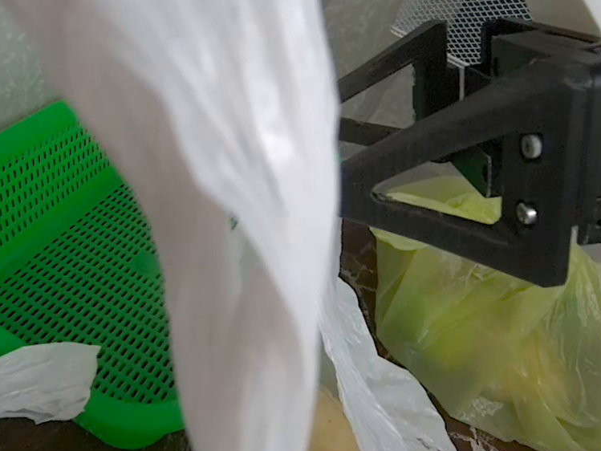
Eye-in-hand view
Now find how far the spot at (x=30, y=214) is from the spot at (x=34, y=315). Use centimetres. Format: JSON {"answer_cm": 9.5}
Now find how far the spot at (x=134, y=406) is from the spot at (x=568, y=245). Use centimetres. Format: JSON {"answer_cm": 23.6}
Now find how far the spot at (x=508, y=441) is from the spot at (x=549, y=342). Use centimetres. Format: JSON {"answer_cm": 10.0}
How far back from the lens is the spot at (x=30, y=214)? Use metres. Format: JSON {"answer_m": 0.470}
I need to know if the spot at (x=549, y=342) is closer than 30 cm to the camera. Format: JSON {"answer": false}
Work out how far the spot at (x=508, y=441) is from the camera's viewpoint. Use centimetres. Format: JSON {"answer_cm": 50.1}
